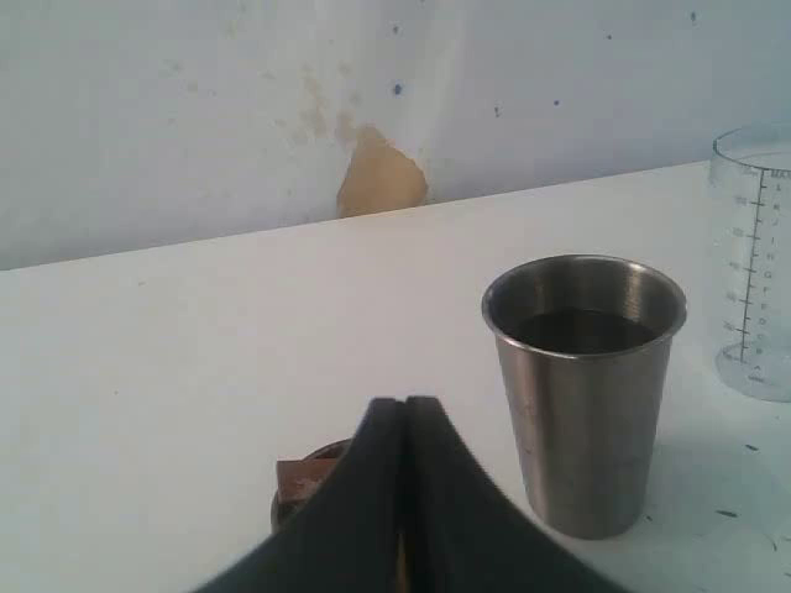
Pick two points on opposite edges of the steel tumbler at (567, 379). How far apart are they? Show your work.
Physical span ~ 13.2 cm
Edge pixels: (537, 515), (596, 256)
Span in the image = sqrt((596 - 537)**2 + (515 - 256)**2) = 266 px
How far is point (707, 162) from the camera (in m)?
0.687
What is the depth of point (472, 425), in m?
0.367
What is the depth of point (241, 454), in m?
0.376
